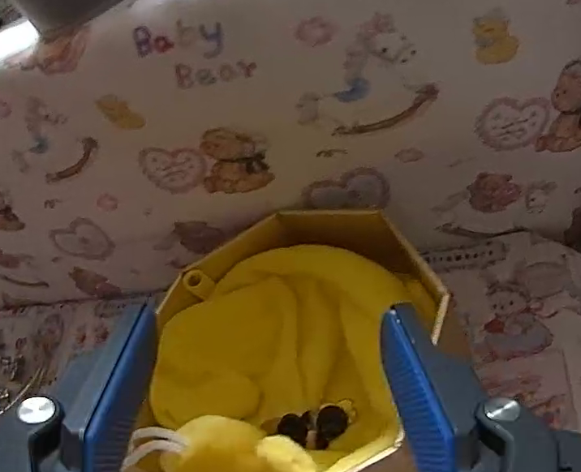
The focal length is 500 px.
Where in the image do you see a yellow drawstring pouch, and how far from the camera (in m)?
(217,450), 0.135 m

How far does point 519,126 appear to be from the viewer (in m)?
0.161

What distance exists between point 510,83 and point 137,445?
170mm

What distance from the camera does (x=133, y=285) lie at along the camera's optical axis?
262 mm

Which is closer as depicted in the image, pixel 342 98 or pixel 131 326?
pixel 131 326

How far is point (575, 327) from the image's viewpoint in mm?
173

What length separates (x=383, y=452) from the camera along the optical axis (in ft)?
0.391

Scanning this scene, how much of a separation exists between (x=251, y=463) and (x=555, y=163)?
153 mm

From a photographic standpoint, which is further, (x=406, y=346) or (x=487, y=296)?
(x=487, y=296)

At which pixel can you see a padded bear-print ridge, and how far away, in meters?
[436, 93], 0.151 meters

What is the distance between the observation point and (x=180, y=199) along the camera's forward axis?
20.8 centimetres

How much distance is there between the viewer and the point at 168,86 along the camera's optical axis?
0.157m

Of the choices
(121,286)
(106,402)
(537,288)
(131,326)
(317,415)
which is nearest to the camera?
(106,402)

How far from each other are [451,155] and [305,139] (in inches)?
2.14

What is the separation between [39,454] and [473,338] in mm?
163

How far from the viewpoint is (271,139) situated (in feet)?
0.581

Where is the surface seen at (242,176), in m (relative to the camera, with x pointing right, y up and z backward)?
(-0.019, 0.024, -0.196)

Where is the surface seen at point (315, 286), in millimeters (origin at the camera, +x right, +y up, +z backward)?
(10, -20, -193)

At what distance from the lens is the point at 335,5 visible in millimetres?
131
